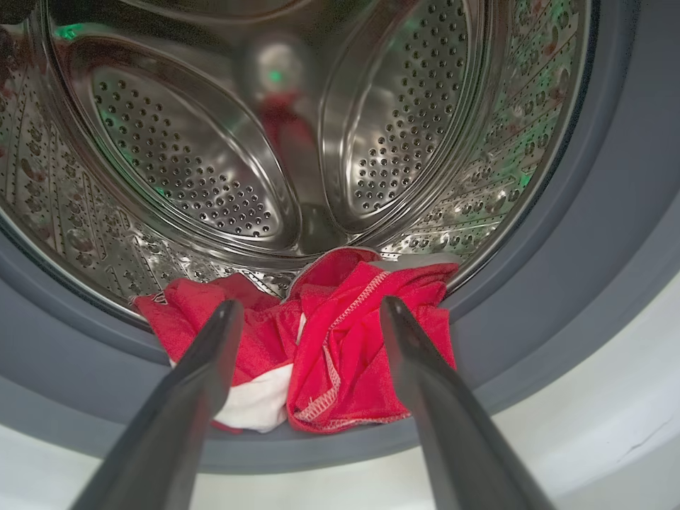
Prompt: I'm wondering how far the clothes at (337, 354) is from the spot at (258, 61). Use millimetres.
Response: 355

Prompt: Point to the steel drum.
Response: (188, 155)

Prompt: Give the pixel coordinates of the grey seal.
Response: (47, 354)

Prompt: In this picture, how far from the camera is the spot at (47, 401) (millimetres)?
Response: 139

